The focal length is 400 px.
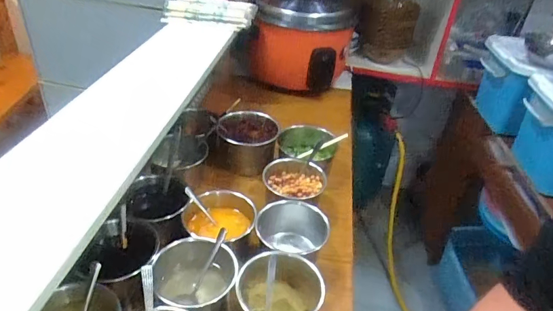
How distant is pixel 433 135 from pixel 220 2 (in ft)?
3.843

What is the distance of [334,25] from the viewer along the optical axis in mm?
1186

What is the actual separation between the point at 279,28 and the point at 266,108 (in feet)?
0.785

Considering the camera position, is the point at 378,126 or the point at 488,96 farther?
the point at 378,126

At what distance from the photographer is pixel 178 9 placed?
1.043 metres

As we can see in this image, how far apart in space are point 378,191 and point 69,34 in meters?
1.427

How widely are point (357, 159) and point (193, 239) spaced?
120.7cm

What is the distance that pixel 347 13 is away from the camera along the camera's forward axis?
1.289 metres

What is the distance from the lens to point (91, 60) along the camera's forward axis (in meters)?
1.592

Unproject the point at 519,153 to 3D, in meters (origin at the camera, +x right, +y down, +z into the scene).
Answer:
(0.627, -0.006, 1.023)

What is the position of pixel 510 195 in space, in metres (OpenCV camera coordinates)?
(0.788, 0.133, 1.330)

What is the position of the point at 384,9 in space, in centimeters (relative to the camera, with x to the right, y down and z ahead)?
(38.1, -51.5, 141.8)

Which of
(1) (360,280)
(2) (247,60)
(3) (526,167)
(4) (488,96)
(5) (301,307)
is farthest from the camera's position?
(1) (360,280)

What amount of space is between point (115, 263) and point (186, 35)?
64.5 centimetres

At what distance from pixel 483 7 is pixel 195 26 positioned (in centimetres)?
109.9

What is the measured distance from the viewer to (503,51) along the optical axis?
1201mm

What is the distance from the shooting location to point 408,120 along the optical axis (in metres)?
1.660

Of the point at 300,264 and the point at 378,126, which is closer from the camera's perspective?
the point at 300,264

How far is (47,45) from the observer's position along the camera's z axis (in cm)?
150.6

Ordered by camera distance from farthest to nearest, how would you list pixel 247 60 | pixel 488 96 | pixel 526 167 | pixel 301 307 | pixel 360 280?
pixel 360 280
pixel 488 96
pixel 247 60
pixel 526 167
pixel 301 307

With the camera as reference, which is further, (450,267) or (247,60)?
(450,267)

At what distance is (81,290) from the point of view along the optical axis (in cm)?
59.0

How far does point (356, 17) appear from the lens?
4.360 ft
